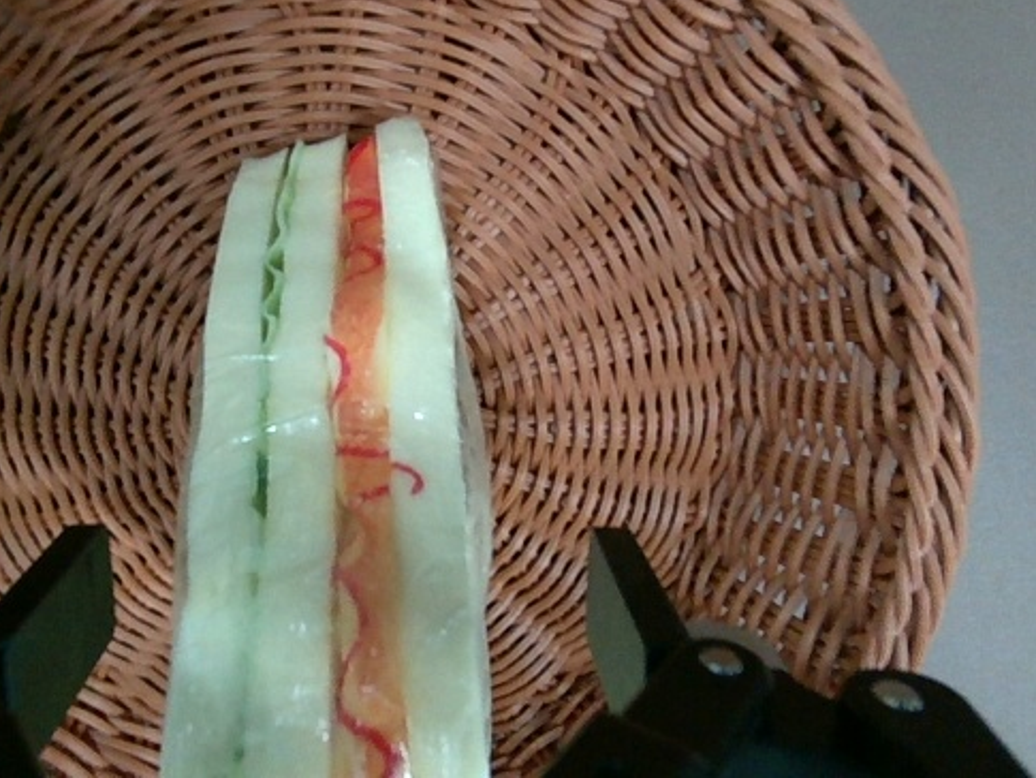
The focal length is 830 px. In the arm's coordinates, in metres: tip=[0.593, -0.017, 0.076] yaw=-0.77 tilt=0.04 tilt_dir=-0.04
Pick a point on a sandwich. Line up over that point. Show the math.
Sandwich: at (338, 460)
Spot straight below the gripper: (356, 541)
Error right in the image ≈ -0.002 m
Error up in the image ≈ 0.023 m
Image right, in the arm's axes = (cos(yaw), sin(yaw)) = (cos(-0.77), sin(-0.77)) = (0.718, -0.696)
Image up, in the arm's axes = (-sin(yaw), cos(yaw)) = (0.696, 0.718)
Move = error right · image right + error up · image up = -0.002 · (0.718, -0.696) + 0.023 · (0.696, 0.718) = (0.015, 0.018) m
New position = tip + move = (0.593, -0.017) + (0.015, 0.018) = (0.608, 0.001) m
Distance to move = √(0.015² + 0.018²) = 0.023 m
Already lined up (within 0.02 m)? 0.023 ≥ 0.02, so no
